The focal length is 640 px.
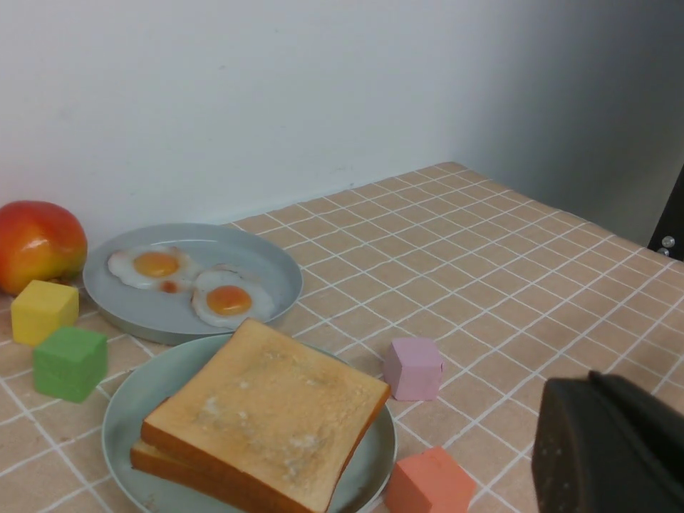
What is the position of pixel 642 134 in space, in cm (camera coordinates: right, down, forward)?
(72.2, -29.4, 156.7)

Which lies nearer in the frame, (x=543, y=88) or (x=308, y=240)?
(x=308, y=240)

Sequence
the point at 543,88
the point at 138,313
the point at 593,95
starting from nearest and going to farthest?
the point at 138,313 → the point at 543,88 → the point at 593,95

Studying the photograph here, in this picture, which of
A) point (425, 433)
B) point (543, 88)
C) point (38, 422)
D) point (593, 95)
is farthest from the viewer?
point (593, 95)

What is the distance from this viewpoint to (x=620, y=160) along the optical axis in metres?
1.54

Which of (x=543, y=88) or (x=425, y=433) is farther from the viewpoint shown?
(x=543, y=88)

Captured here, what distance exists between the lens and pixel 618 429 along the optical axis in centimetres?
9.7

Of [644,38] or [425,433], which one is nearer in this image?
[425,433]

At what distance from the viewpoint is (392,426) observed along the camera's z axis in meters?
0.43

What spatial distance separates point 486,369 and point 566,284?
0.21m

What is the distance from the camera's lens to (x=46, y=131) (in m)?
0.53

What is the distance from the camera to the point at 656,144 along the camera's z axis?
1.67m

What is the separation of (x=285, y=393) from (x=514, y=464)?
0.17 meters

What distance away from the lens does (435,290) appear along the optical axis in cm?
64.7

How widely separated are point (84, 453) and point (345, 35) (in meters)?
0.52

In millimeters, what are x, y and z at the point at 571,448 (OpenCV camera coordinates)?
(33, 28, 94)

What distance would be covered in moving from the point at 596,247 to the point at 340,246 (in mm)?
333

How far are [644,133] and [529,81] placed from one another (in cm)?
66.6

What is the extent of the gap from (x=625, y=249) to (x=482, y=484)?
0.49 meters

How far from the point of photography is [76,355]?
426 mm

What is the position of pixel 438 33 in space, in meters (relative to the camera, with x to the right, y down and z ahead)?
(0.126, -0.291, 0.846)

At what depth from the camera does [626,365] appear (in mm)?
580

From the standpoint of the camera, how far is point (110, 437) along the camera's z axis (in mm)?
394
